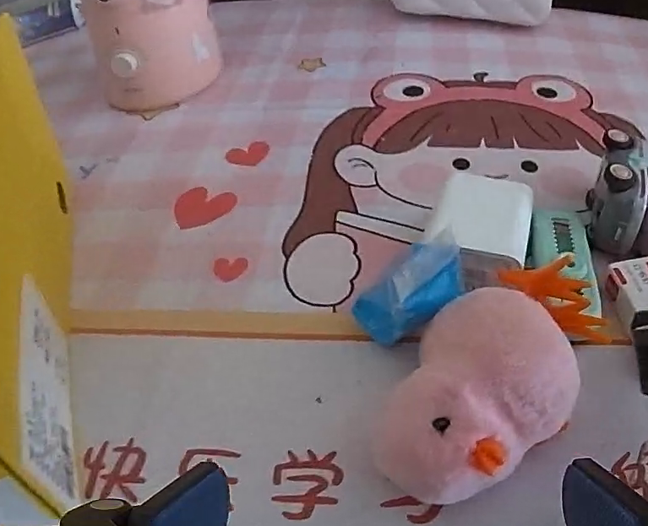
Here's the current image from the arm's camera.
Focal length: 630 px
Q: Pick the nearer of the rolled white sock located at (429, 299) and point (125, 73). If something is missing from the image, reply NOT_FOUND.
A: NOT_FOUND
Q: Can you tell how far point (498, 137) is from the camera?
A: roughly 13.5 inches
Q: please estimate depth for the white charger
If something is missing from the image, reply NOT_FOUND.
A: roughly 10.1 inches
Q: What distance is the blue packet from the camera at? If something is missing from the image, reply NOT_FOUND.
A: roughly 8.8 inches
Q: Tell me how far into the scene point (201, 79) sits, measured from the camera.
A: roughly 15.9 inches
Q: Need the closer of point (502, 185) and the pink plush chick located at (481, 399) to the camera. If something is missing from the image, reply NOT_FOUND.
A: the pink plush chick located at (481, 399)
